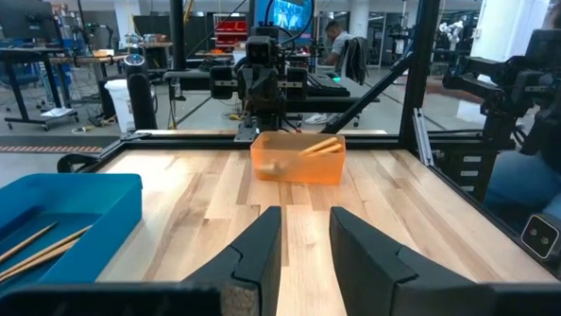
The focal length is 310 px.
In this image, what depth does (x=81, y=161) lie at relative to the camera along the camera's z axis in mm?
641

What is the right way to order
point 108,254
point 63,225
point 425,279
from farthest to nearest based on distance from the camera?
point 63,225 → point 108,254 → point 425,279

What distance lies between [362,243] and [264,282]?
27 mm

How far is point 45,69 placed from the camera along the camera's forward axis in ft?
12.72

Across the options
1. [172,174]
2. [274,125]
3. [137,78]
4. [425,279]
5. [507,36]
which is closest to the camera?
[425,279]

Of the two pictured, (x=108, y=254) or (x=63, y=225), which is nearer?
(x=108, y=254)

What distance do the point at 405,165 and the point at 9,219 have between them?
0.72 metres

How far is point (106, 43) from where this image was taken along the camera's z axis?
15.521 feet

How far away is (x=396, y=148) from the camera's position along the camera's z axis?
788 millimetres

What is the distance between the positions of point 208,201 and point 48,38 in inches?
179.57

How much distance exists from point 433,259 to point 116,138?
12.262ft

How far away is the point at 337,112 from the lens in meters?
1.11

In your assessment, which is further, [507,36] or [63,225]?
[507,36]

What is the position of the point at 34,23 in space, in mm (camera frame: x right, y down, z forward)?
(-2941, -1607, 3634)

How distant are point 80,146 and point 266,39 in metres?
3.40

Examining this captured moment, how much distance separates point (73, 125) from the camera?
3.93 meters

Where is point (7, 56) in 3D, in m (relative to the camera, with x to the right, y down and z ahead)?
(-3.177, -1.179, 3.523)

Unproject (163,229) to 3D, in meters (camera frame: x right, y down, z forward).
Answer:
(-0.175, 0.107, 0.452)

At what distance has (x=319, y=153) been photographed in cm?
57.8

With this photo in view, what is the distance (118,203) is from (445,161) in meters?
0.75

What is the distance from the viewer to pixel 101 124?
397.4cm

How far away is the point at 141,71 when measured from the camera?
1845 mm
